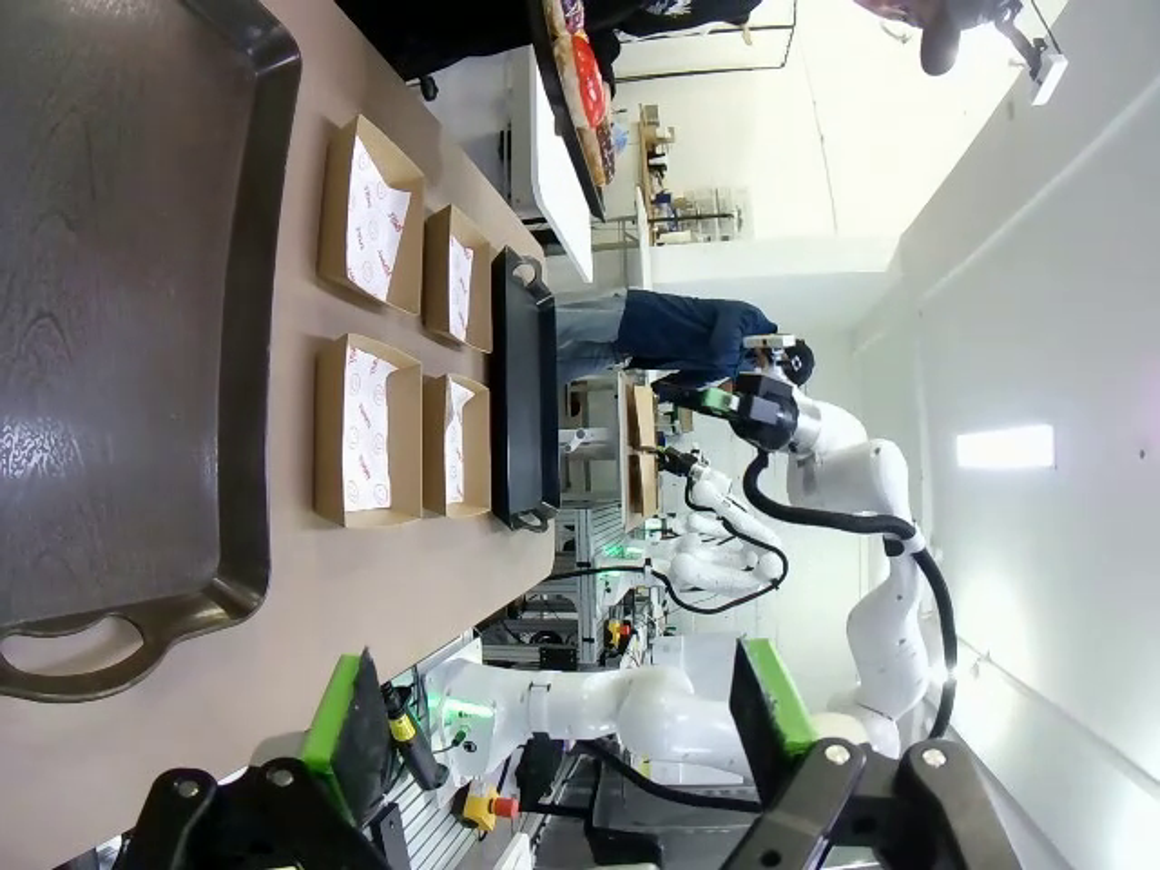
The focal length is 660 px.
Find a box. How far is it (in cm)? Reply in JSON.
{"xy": [405, 385], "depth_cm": 59.2}
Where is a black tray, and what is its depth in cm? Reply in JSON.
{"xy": [147, 109], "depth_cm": 29.2}
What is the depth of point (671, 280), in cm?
471.4
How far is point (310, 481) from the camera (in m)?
0.467
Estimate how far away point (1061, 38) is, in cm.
161.1
